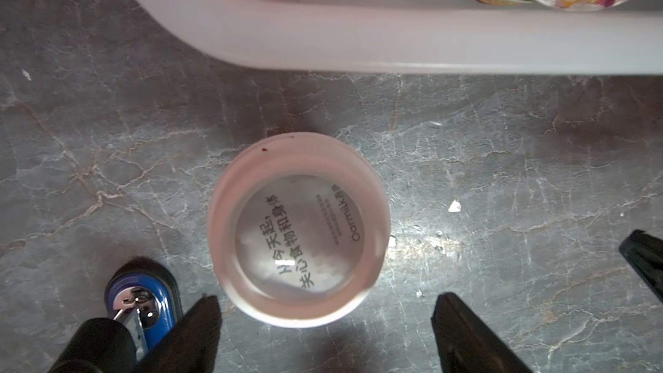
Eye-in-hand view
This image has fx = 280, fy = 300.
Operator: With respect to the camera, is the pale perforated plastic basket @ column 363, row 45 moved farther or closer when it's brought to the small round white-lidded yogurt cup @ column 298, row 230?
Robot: farther
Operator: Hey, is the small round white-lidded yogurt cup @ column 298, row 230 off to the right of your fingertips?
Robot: no
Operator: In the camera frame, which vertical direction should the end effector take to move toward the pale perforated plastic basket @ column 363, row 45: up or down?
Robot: up
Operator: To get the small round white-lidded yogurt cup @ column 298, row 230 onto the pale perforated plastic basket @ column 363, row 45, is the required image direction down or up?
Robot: up
